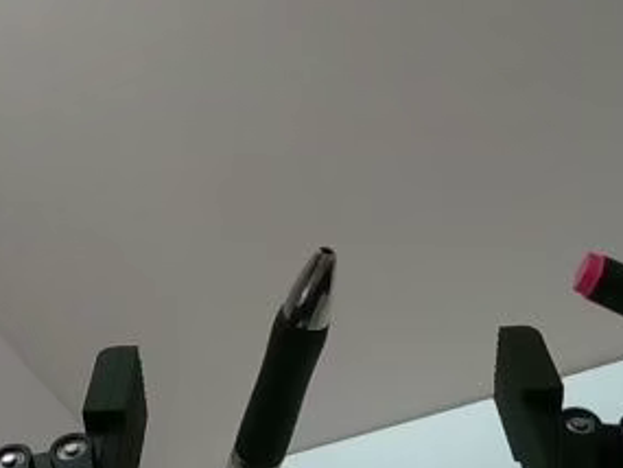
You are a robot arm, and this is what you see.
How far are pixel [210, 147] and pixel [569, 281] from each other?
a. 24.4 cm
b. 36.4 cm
a

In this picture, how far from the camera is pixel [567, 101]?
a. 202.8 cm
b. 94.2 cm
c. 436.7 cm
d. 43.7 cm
d

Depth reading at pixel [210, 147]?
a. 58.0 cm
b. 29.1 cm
a

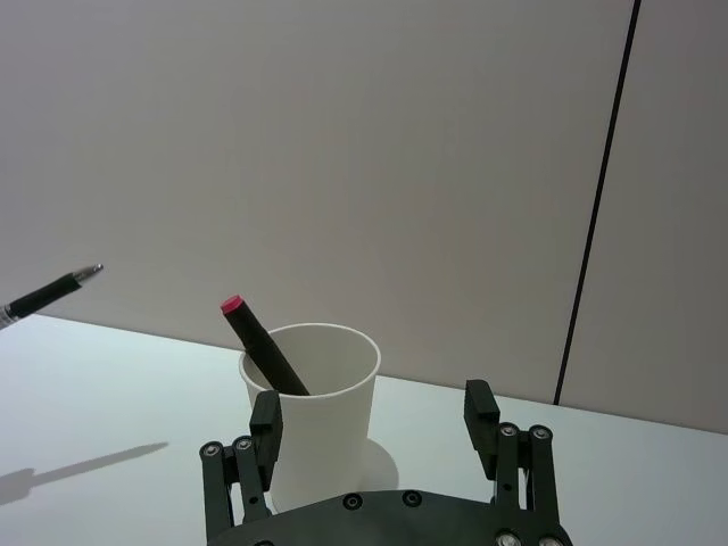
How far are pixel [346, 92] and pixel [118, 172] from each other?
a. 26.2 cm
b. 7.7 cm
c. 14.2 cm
a

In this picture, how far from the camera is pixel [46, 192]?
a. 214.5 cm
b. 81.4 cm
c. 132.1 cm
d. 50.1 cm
d

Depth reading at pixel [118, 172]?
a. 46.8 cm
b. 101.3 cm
a

